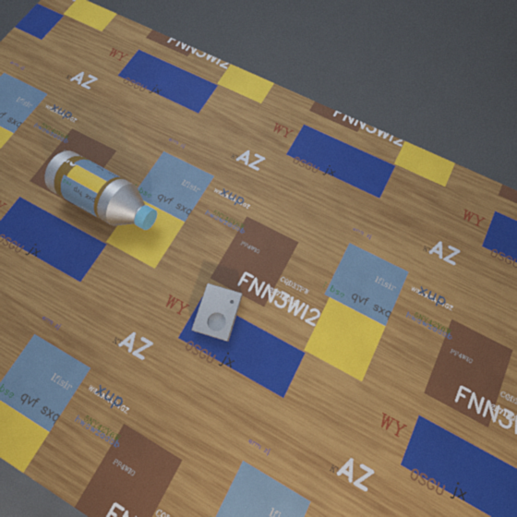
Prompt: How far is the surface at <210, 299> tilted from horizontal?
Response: 0°

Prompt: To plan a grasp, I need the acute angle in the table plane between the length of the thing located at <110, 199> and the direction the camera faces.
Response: 62°

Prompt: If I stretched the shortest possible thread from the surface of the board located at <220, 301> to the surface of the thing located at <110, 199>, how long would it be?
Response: 109 mm

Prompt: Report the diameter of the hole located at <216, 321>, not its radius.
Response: 23 mm

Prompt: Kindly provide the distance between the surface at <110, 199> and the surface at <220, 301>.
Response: 186 mm

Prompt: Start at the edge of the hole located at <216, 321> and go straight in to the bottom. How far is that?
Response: 7 mm

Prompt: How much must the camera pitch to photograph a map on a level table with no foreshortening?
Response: 16°

